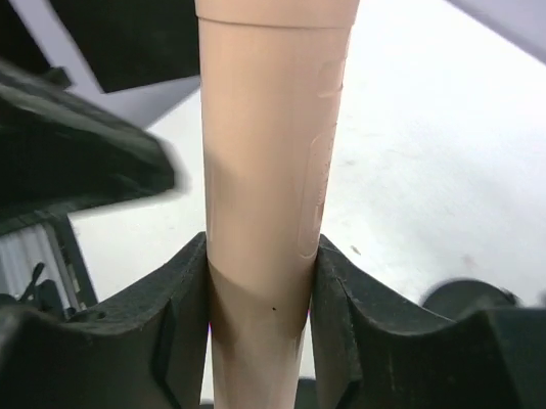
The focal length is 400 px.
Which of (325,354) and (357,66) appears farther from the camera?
(357,66)

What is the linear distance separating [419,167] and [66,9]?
47.2cm

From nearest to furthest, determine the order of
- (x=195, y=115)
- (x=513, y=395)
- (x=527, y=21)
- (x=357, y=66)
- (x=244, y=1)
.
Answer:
(x=513, y=395), (x=244, y=1), (x=527, y=21), (x=357, y=66), (x=195, y=115)

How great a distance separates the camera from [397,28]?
2.060 feet

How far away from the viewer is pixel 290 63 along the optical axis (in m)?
0.082

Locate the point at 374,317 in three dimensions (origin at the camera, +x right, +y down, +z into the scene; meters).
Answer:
(0.018, 0.020, 0.073)

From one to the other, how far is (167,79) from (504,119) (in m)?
0.508

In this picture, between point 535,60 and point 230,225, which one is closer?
point 230,225

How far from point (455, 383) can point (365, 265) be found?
47.4 centimetres

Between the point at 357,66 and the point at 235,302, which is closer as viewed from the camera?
the point at 235,302

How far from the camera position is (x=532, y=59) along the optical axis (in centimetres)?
53.9

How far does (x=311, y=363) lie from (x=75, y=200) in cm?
43.8

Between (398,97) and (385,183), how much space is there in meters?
0.138

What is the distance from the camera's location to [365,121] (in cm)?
58.0

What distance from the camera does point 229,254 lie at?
110mm

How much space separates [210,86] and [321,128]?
27 millimetres

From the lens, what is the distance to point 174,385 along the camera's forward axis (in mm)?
84

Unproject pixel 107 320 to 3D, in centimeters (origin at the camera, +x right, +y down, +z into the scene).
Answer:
(-2.8, 2.0, 6.9)

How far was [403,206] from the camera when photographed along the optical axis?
0.516 m

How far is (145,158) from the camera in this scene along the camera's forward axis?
0.080m

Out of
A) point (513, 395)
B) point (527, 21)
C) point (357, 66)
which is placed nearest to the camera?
point (513, 395)

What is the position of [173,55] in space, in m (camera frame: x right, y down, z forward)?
(-0.036, -0.054, 0.142)

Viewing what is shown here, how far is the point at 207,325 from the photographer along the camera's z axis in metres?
0.126
